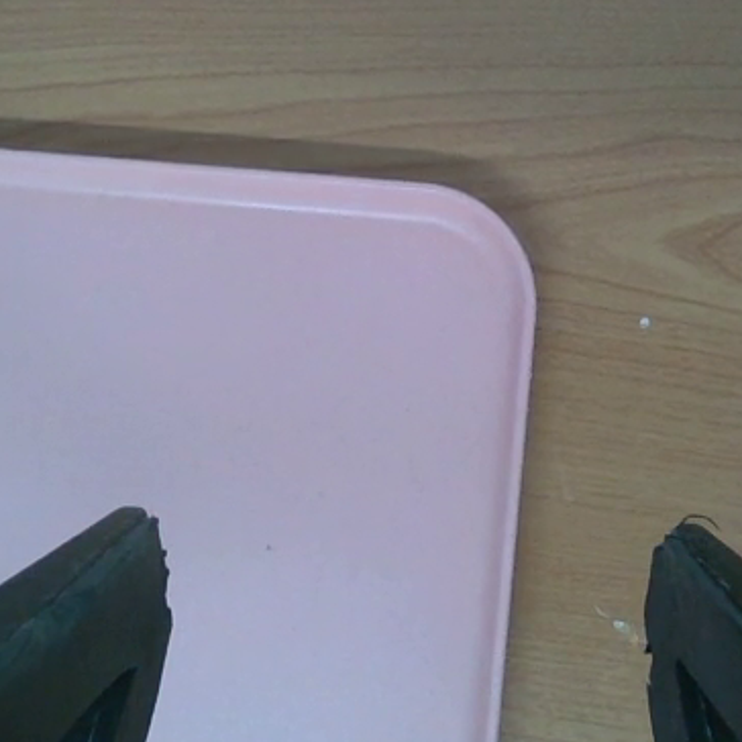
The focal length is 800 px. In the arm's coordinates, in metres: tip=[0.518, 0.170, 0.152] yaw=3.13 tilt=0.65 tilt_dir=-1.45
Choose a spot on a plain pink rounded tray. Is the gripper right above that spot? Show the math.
Plain pink rounded tray: pixel (11, 343)
Going straight down, the gripper lands at: (460, 489)
Gap right in the picture: about -0.138 m
Gap up in the picture: about 0.041 m
Picture right, in the arm's axes = (cos(yaw), sin(yaw)) = (cos(3.13), sin(3.13)) = (-1.000, 0.012)
Picture up, in the arm's axes = (-sin(yaw), cos(yaw)) = (-0.012, -1.000)
Move = gap right * picture right + gap up * picture up = -0.138 * (-1.000, 0.012) + 0.041 * (-0.012, -1.000) = (0.138, -0.043) m
Goal = tip + move = (0.518, 0.170) + (0.138, -0.043) = (0.656, 0.127) m
Length of the move = sqrt(0.138^2 + (-0.043)^2) = 0.145 m
Lined up (within 0.02 m)? 0.145 >= 0.02, so no
